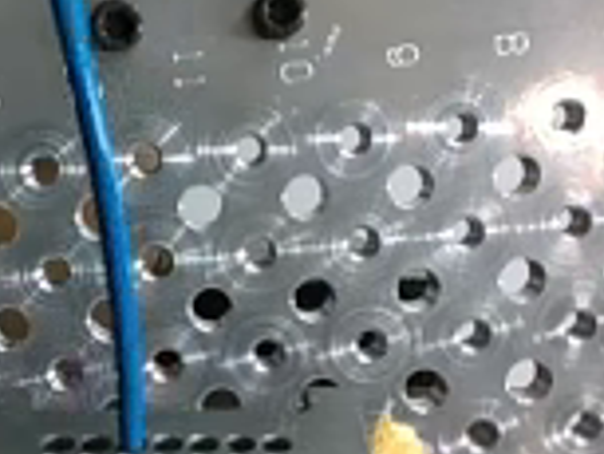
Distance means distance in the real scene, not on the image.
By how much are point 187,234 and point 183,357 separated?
0.024 meters

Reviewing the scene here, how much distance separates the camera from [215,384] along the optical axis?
231mm

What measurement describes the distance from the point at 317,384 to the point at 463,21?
0.075 m

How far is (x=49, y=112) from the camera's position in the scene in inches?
8.76

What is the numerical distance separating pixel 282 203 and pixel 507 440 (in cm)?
6.5

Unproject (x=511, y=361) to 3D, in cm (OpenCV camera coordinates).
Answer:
(4.0, 2.6, 23.8)

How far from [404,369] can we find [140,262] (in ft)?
0.183

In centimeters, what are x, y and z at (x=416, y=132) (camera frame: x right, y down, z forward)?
(2.1, -1.8, 23.1)

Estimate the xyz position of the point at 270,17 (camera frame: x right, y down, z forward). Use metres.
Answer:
(-0.006, -0.038, 0.222)

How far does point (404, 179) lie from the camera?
0.771 ft

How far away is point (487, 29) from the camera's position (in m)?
0.231

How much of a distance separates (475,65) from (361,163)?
2.8 centimetres

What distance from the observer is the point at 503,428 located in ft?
0.783

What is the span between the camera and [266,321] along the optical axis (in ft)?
0.759

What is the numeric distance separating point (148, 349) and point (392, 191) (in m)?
0.057

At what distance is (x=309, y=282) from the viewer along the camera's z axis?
23.5cm

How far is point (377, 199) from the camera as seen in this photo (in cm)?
23.2

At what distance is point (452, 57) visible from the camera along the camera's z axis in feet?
0.757
